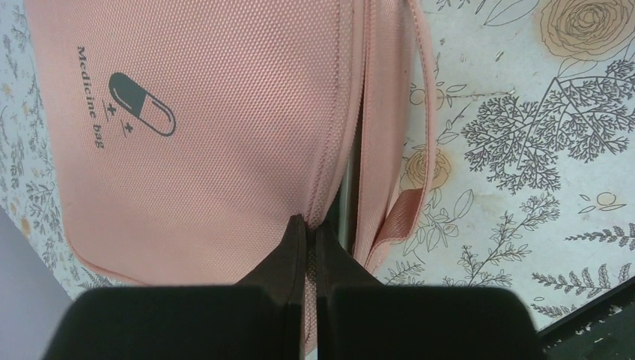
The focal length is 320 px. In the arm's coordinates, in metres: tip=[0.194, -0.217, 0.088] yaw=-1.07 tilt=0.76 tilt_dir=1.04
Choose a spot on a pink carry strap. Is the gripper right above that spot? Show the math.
Pink carry strap: at (397, 228)
Spot straight below the gripper: (369, 184)
Error right in the image ≈ 0.029 m
Error up in the image ≈ -0.014 m
Image right, in the arm's axes = (cos(yaw), sin(yaw)) = (cos(-1.07), sin(-1.07)) = (0.480, -0.877)
Image up, in the arm's axes = (-sin(yaw), cos(yaw)) = (0.877, 0.480)
Move = error right × image right + error up × image up = 0.029 × (0.480, -0.877) + (-0.014) × (0.877, 0.480) = (0.002, -0.032) m
New position = tip + move = (0.194, -0.217) + (0.002, -0.032) = (0.196, -0.249) m
Distance to move = √(0.002² + (-0.032)²) = 0.032 m
Lined up (within 0.02 m)? 0.032 ≥ 0.02, so no
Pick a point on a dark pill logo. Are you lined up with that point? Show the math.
Dark pill logo: at (131, 95)
Spot straight below the gripper: (369, 184)
Error right in the image ≈ -0.086 m
Error up in the image ≈ 0.059 m
Image right, in the arm's axes = (cos(yaw), sin(yaw)) = (cos(-1.07), sin(-1.07)) = (0.480, -0.877)
Image up, in the arm's axes = (-sin(yaw), cos(yaw)) = (0.877, 0.480)
Move = error right × image right + error up × image up = -0.086 × (0.480, -0.877) + 0.059 × (0.877, 0.480) = (0.010, 0.104) m
New position = tip + move = (0.194, -0.217) + (0.010, 0.104) = (0.204, -0.113) m
Distance to move = √(0.010² + 0.104²) = 0.104 m
Lined up (within 0.02 m)? 0.104 ≥ 0.02, so no
